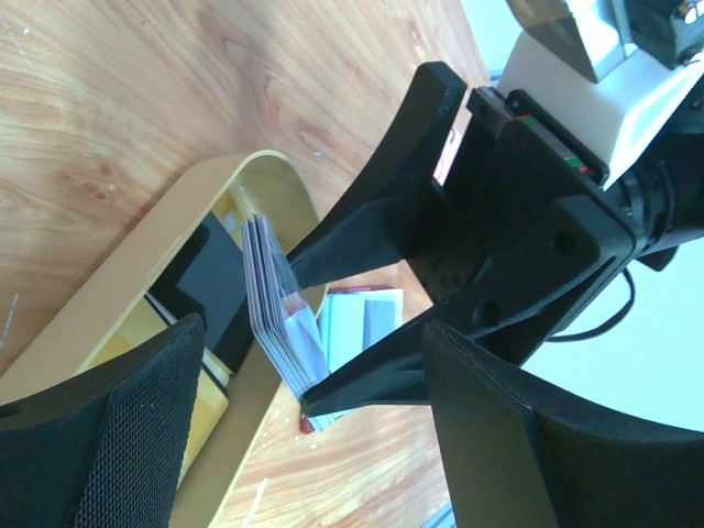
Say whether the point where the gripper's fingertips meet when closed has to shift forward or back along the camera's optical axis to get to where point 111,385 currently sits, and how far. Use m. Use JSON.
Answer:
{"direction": "back", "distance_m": 0.063}

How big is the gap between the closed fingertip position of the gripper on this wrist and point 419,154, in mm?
86

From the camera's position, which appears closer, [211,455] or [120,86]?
[120,86]

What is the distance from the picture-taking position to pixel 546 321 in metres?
0.16

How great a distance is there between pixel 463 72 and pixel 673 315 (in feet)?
1.55

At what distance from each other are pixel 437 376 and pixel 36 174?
0.16 metres

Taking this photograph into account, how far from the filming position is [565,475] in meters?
0.07

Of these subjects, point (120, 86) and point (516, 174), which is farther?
point (120, 86)

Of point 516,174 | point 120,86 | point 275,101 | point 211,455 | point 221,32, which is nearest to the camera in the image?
point 516,174

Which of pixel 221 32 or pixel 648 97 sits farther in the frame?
pixel 221 32

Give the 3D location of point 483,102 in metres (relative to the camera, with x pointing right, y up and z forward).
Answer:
(0.050, 0.062, 0.186)

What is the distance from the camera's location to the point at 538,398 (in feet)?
0.28

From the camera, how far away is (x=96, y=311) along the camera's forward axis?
162 millimetres

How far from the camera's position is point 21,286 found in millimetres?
165

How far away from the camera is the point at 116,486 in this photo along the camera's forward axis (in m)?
0.08

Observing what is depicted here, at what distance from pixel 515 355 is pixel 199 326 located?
0.371 feet

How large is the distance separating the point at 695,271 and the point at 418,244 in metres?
0.68

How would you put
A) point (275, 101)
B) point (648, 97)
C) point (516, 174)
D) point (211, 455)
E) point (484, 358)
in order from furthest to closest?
point (275, 101) > point (211, 455) > point (516, 174) > point (648, 97) > point (484, 358)

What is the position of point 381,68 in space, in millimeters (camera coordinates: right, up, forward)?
(26, 181, 445)

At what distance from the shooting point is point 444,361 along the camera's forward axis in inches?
4.85

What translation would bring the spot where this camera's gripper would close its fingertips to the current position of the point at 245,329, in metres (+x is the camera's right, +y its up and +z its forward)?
(-0.047, -0.016, 0.112)

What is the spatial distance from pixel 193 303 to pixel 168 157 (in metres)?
0.07

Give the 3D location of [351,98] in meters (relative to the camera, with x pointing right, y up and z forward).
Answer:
(-0.001, 0.137, 0.395)

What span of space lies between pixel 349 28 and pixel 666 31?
0.30 metres

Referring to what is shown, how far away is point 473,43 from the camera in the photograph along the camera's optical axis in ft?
2.47

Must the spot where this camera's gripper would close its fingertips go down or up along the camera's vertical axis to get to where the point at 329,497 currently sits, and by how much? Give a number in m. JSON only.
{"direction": "down", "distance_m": 0.169}

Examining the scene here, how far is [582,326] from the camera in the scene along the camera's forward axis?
0.77 metres
